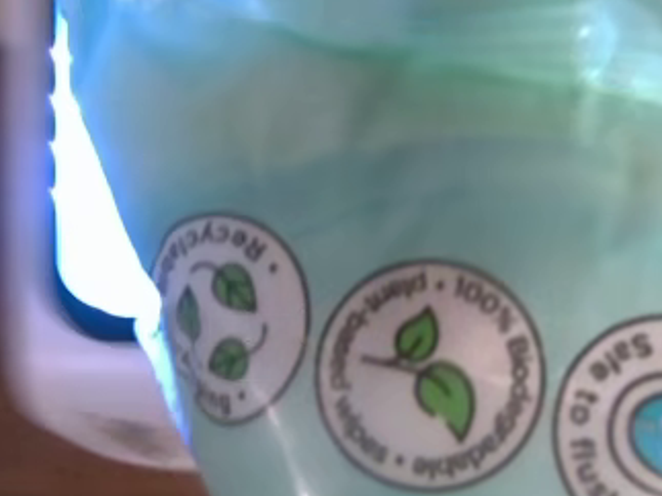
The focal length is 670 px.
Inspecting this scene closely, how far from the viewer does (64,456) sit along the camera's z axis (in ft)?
0.660

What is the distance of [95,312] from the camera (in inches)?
5.60

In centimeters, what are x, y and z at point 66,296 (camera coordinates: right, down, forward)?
(-5.3, 1.0, 14.4)

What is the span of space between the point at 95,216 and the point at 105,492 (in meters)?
0.091

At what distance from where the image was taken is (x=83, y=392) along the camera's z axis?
14.5 cm

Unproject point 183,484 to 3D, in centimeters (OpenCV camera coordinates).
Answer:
(-4.0, 6.6, 19.2)

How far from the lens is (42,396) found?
0.493ft

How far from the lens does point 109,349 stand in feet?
0.463

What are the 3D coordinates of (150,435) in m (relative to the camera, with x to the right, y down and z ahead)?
(-0.040, 0.042, 0.158)

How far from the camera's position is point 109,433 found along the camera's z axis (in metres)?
0.159

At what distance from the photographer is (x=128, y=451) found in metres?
0.177

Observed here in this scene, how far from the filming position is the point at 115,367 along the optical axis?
14.1 cm

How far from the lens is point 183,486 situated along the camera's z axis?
0.630 feet
